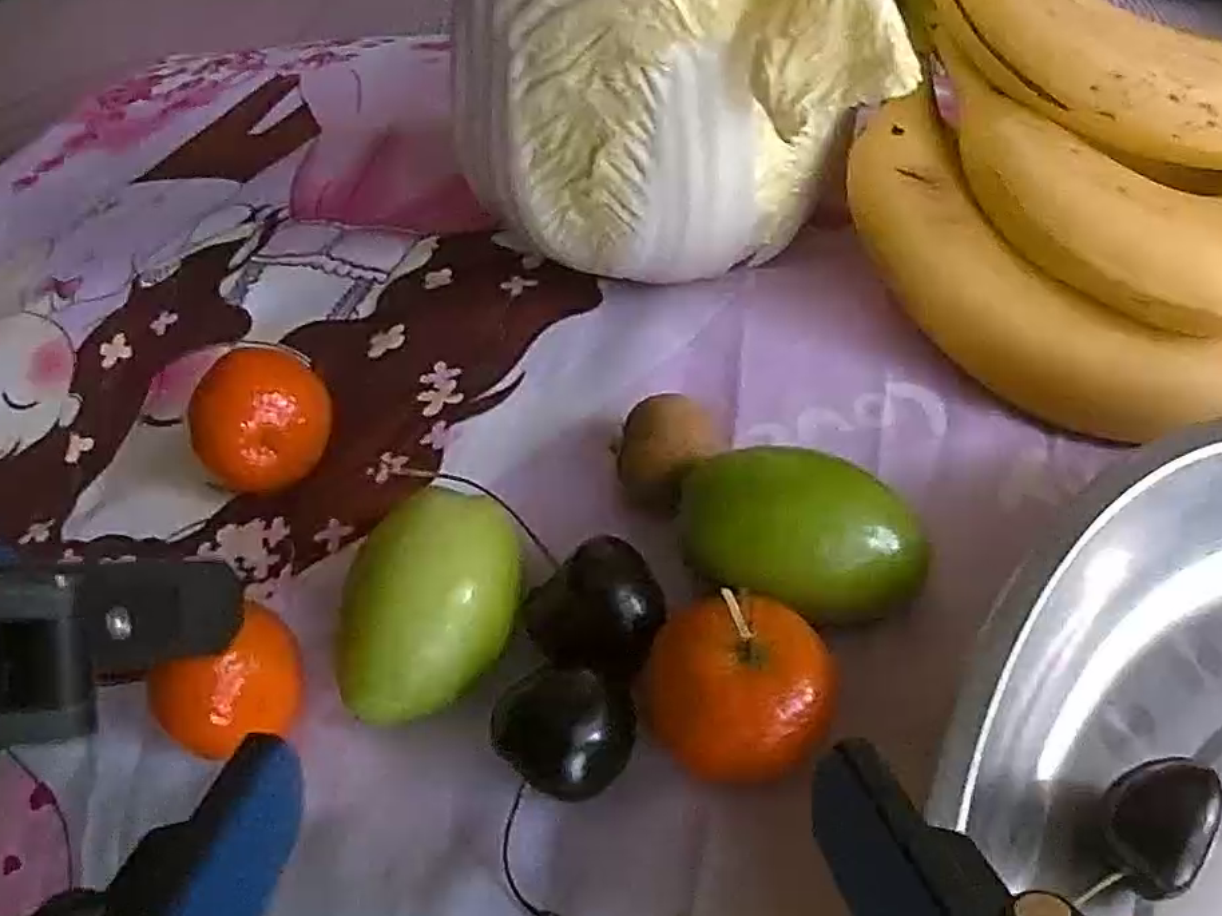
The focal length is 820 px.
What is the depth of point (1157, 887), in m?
0.114
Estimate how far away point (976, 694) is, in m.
0.127
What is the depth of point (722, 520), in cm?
16.7
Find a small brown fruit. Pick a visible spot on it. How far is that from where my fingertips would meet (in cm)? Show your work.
Where the fingertips would meet: at (555, 746), depth ~ 12.9 cm
Small brown fruit: at (670, 433), depth ~ 18.8 cm
Ahead = object depth - fingertip depth = 18.8 - 12.9 = 5.9 cm
Right of the fingertips ~ 2.7 cm
Down from the fingertips ~ -5.7 cm
Total distance = sqrt(ahead**2 + right**2 + down**2) = sqrt(5.9**2 + 2.7**2 + (-5.7)**2) = 8.6 cm
